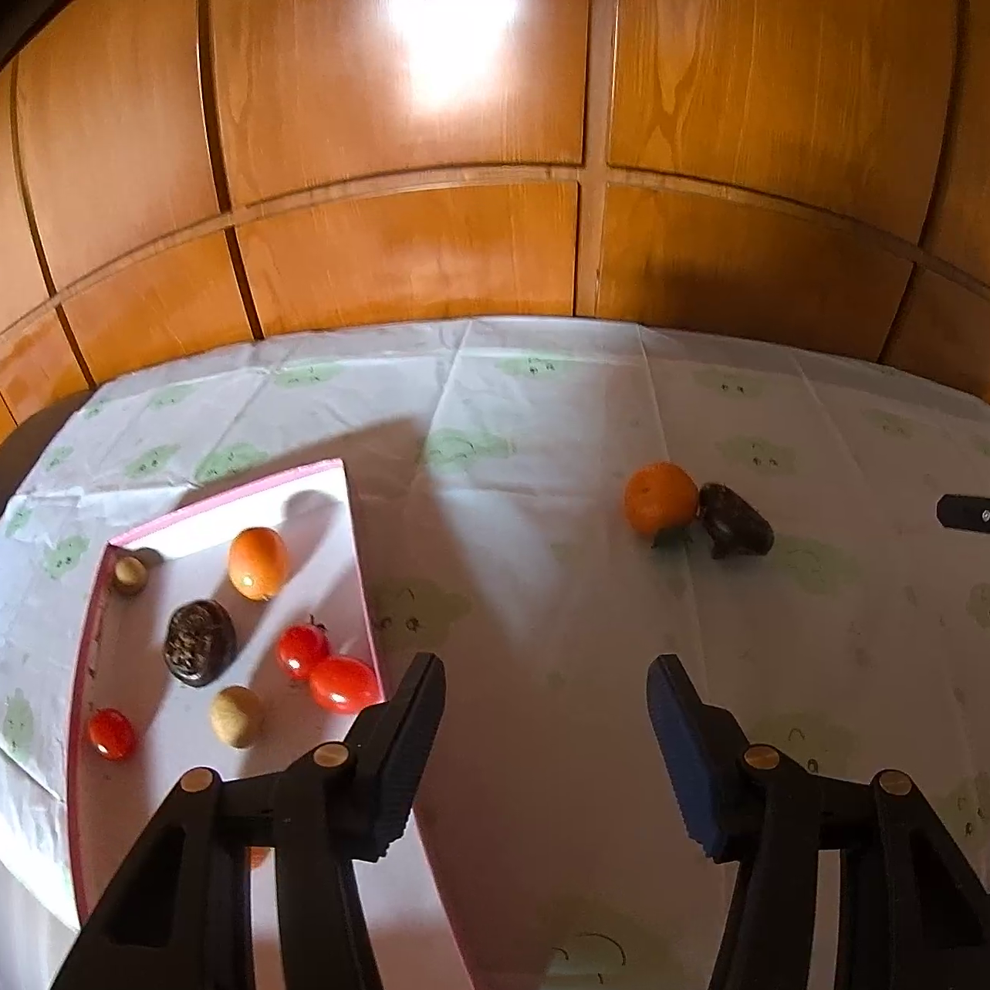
Based on this photo, what's the distance between the shallow pink-rimmed rectangular tray at <305, 503> and the small pale yellow round fruit at <237, 712>? Report lengths in centimetres. Answer: The distance is about 13.7 centimetres.
Planning a pinch grasp on the round orange fruit at <661, 496>: how wide is it? Report lengths in centimetres. Answer: About 4.1 centimetres.
Tell me the distance from the viewpoint to the round orange fruit at <661, 496>. Report lengths in centimetres. Answer: The camera is 24.0 centimetres from the round orange fruit at <661, 496>.
